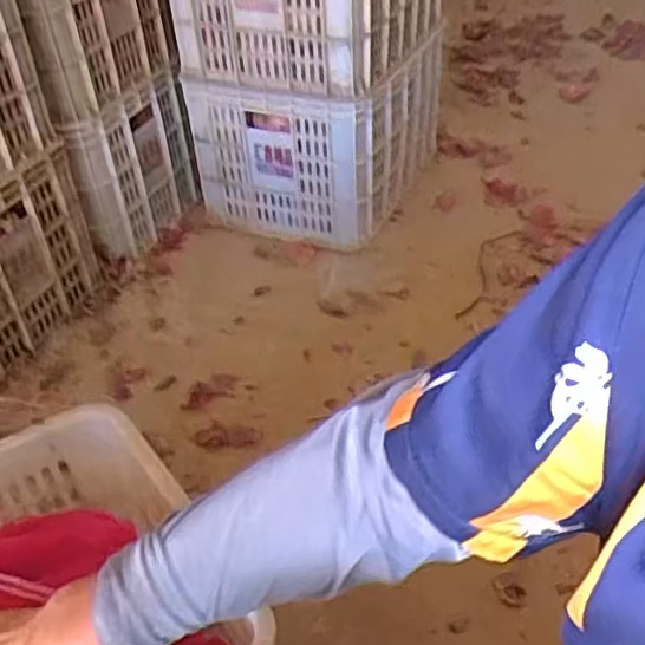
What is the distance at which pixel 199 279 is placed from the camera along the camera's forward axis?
145.1cm

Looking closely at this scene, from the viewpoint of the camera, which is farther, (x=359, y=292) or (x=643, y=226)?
(x=359, y=292)

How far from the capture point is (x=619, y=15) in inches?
96.17

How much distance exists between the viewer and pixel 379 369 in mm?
1207

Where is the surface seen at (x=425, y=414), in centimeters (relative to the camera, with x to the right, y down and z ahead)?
(4.9, 4.4, 37.0)

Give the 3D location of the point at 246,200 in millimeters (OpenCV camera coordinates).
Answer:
(-144, -233, 1536)

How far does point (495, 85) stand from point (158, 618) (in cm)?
191.2

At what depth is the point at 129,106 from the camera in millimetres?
1494

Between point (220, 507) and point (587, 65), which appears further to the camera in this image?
point (587, 65)

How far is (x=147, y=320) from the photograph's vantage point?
4.553 feet

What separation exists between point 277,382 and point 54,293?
1.356 feet

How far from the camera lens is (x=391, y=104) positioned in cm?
139.8

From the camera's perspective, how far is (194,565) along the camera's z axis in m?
0.45

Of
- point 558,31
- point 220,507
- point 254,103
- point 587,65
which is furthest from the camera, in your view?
point 558,31

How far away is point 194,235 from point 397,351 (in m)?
0.56

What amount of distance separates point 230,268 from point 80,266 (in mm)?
257

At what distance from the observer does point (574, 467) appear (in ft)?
0.99

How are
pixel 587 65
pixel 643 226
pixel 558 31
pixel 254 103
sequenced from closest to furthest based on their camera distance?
pixel 643 226, pixel 254 103, pixel 587 65, pixel 558 31

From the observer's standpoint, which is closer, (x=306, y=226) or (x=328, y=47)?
(x=328, y=47)

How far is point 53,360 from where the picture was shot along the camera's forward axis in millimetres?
1306

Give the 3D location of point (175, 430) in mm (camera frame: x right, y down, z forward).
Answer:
(-211, 157, 1143)

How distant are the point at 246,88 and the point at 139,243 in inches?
14.10

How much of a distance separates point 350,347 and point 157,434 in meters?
0.33
